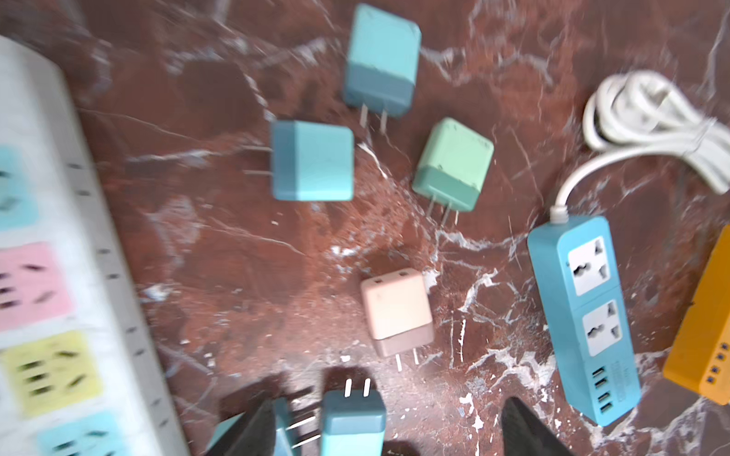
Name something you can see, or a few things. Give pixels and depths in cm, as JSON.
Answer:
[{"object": "teal plug", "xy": [352, 435], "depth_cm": 19.6}]

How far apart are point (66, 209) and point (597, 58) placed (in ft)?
1.196

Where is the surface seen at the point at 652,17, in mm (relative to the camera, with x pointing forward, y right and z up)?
(252, 247, 169)

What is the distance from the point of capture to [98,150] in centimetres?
18.6

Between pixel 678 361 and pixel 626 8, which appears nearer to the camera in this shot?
pixel 626 8

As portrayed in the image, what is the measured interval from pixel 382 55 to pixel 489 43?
9.7 cm

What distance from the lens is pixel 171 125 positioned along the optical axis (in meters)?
0.192

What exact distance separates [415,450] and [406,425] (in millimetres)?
23

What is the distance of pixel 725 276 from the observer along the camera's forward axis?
0.267 m

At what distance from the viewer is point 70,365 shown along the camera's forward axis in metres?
0.163

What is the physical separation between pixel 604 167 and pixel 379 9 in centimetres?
21.8

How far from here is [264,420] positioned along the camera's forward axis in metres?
0.088

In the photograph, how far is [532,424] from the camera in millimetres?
76

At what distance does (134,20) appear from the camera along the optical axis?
0.186 meters

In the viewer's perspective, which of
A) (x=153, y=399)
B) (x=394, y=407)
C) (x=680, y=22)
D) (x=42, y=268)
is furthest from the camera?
(x=680, y=22)

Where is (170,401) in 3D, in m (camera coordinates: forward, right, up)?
(0.197, -0.119, -0.101)

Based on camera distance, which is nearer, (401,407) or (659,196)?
(401,407)

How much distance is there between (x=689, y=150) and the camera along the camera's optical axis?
23.8cm
